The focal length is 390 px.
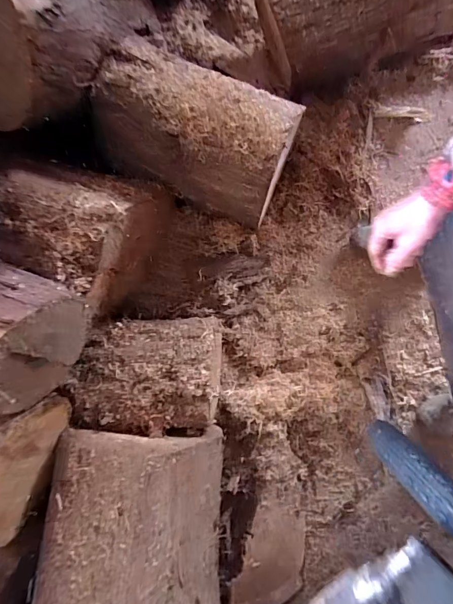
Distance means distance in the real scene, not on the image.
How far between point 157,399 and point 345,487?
60.1 centimetres

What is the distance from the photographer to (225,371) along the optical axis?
112.4 centimetres

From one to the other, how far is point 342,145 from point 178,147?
52.6cm

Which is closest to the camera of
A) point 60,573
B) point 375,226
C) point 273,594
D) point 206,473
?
point 375,226

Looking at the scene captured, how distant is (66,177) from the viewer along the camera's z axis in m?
0.97

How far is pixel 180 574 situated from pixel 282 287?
70.4 centimetres

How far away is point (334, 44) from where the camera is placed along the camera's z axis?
93.1 centimetres

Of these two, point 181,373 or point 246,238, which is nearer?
point 181,373

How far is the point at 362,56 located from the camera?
38.52 inches

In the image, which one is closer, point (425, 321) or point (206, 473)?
point (206, 473)

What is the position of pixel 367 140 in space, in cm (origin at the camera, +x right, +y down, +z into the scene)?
(44.9, -51.7, 116.2)

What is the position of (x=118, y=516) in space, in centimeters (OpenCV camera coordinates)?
(-19.8, 40.1, 81.1)

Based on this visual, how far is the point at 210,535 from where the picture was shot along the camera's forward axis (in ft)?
3.17

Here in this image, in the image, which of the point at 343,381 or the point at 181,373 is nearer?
the point at 181,373

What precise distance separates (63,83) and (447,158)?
78.4cm

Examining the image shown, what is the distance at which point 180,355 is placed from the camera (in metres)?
0.93

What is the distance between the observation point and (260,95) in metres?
0.86

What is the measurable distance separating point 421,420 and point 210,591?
656 mm

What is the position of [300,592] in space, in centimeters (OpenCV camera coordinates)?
(20.2, 75.8, 110.3)

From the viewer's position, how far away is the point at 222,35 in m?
1.23

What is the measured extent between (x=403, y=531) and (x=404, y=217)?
3.304 ft

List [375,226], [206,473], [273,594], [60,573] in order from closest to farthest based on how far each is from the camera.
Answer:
[375,226] < [60,573] < [206,473] < [273,594]

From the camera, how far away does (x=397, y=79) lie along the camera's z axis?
3.812 feet
